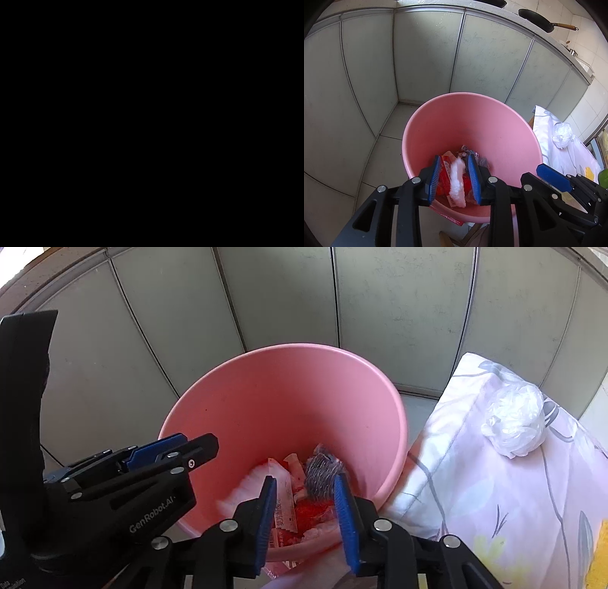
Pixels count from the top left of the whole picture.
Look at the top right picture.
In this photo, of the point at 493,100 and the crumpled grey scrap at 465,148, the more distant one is the crumpled grey scrap at 465,148.
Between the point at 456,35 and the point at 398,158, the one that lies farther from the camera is the point at 398,158.
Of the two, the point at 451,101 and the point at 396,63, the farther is the point at 396,63.
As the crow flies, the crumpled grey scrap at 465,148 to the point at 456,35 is 54 centimetres.
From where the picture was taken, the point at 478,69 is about 60 centimetres away.
